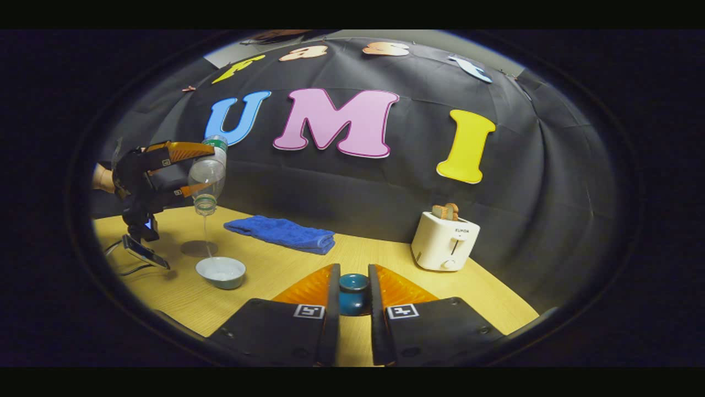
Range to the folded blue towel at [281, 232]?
49.6 cm
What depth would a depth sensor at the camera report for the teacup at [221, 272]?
22.0 cm
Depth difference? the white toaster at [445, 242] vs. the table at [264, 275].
6.5 cm
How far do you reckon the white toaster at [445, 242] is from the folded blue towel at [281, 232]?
45.2 cm
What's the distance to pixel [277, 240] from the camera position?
43.9 cm
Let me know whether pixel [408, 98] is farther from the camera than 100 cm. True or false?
False
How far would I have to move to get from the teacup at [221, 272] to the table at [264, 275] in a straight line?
8.7 cm
